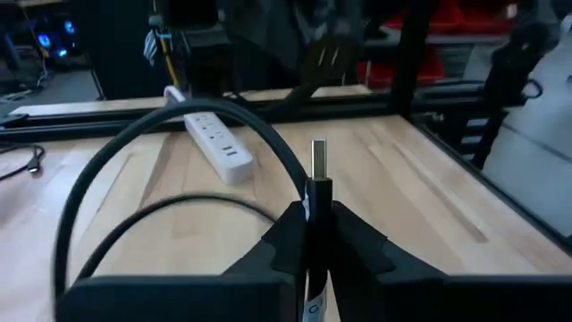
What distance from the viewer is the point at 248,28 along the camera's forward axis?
0.196m

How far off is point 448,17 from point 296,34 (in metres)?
2.371

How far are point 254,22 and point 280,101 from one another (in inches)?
13.53

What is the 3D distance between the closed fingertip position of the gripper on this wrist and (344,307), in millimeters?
38

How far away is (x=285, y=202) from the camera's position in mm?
350

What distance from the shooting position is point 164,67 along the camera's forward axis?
1.019 m

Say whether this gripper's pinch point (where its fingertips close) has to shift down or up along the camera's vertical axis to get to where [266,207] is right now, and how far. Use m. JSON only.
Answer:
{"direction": "down", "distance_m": 0.033}

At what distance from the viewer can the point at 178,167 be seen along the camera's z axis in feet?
1.358

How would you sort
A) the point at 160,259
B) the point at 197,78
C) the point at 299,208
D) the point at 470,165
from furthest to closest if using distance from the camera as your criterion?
the point at 197,78
the point at 470,165
the point at 160,259
the point at 299,208

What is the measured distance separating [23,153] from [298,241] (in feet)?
1.839

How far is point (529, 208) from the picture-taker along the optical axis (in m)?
0.340

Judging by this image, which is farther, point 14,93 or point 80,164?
point 14,93

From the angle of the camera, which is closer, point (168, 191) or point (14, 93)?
point (168, 191)

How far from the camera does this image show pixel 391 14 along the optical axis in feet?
0.802

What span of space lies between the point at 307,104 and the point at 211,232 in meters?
0.348

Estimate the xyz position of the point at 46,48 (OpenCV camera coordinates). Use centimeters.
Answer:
(-318.3, -151.0, 375.8)

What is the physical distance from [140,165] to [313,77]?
13.41 inches

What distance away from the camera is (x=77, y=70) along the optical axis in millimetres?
4056

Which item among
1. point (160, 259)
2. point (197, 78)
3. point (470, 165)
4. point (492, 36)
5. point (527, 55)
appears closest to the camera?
point (160, 259)

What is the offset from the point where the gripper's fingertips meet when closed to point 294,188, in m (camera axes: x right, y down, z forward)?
(-0.002, 0.012, 0.264)

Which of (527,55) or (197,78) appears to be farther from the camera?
(527,55)

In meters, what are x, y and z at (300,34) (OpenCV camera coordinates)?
(0.007, -0.070, 0.155)

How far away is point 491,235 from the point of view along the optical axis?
12.00 inches

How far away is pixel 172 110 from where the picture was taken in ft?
0.397

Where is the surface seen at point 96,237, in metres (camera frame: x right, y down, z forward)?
(-0.203, 0.077, 0.302)

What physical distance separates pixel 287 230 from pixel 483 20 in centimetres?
259.6

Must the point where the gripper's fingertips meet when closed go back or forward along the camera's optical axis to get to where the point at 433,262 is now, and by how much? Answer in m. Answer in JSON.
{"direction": "forward", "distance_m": 0.166}
